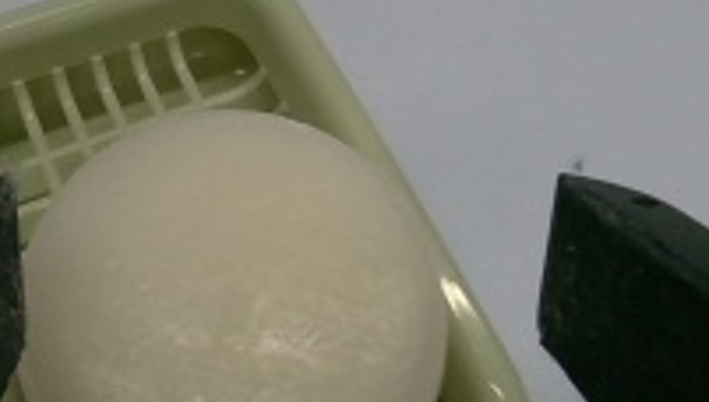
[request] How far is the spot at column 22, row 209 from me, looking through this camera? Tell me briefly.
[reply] Its depth is about 5.7 in.
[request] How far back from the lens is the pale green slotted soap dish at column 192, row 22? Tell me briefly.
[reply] Somewhere near 6.4 in.
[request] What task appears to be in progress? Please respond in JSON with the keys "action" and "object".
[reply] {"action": "grasping or placing", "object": "rounded cream-coloured object in a pale green slotted dish"}
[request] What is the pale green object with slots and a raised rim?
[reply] It appears to be a slotted dish or tray, such as a soap dish.
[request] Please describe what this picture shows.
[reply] A smooth, rounded, cream-coloured object rests in a pale green slotted container on a plain light surface, with dark gripper fingers visible at the left and right edges.
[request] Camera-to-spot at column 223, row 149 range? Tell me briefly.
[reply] Roughly 4.7 in.
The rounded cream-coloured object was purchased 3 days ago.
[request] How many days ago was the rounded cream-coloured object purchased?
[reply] It was purchased 3 days ago.
